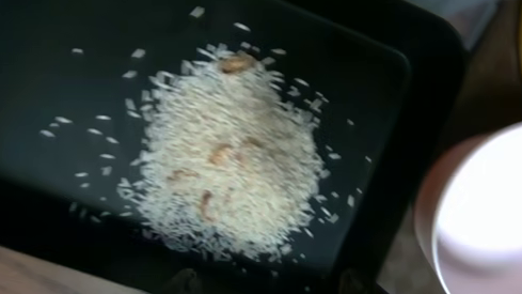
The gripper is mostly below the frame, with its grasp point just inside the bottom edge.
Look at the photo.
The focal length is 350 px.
**Question:** Straight-line distance, gripper fingertips to the shallow black tray at <31, 57>?
**Answer:** 196 mm.

**Question:** Still short of the white bowl at <521, 228> after the jaws advance 200 mm straight ahead?
**Answer:** No.

**Question:** To get my fingers lined up with the white bowl at <521, 228>, which way and how far do I move sideways?
**Answer:** 172 mm to the right.

